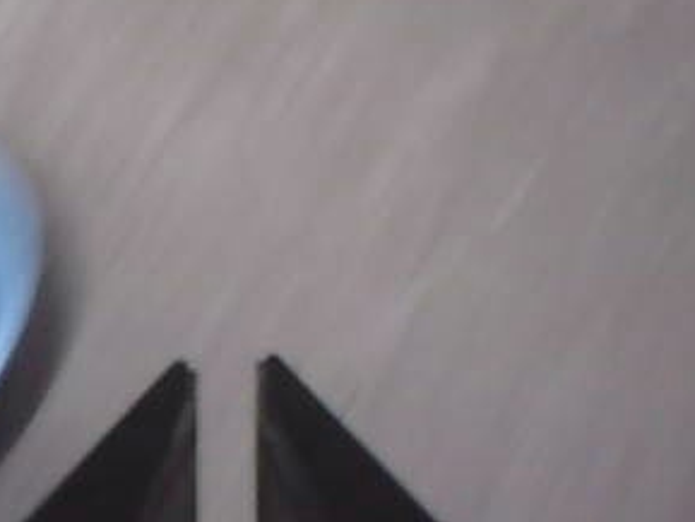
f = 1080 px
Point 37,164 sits forty-nine centimetres from the camera.
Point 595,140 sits forty-nine centimetres from the camera.
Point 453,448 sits forty centimetres from the camera.
